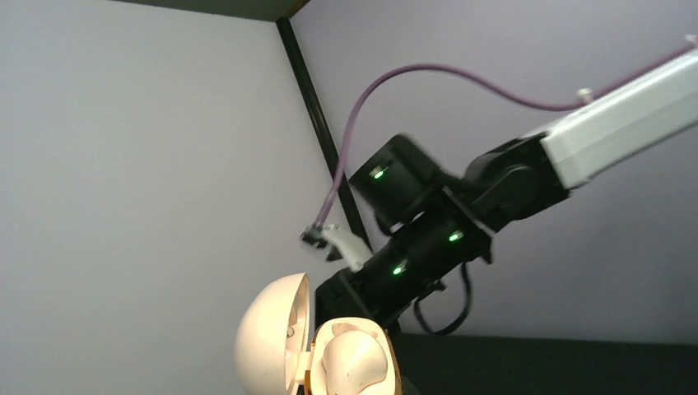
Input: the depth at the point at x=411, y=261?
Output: ~31.0 centimeters.
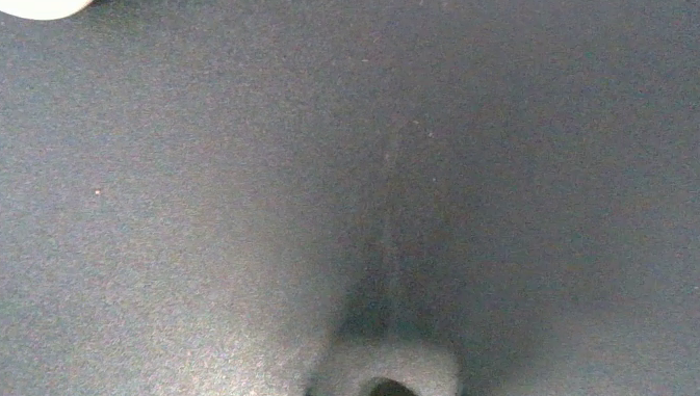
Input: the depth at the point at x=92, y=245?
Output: ~11.1 centimeters.
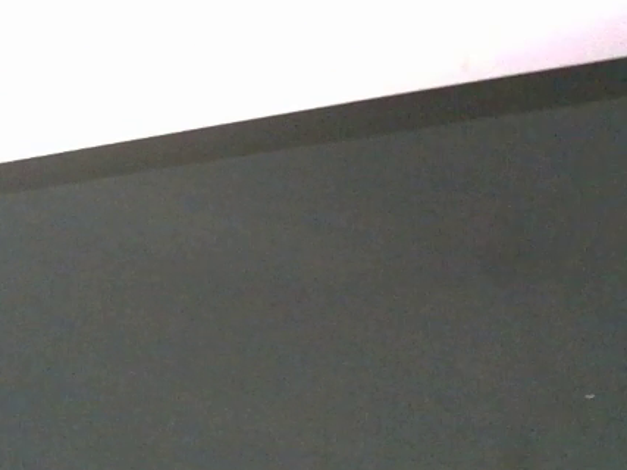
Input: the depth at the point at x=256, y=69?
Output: ~27.1 centimeters.
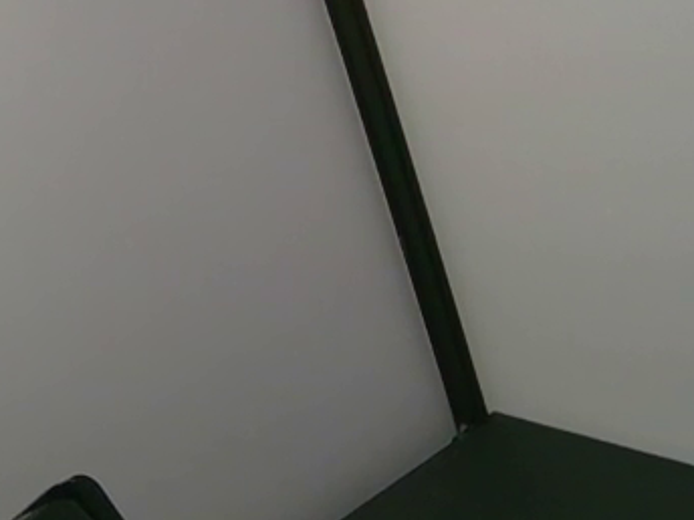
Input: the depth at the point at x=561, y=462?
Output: ~92.2 centimeters.
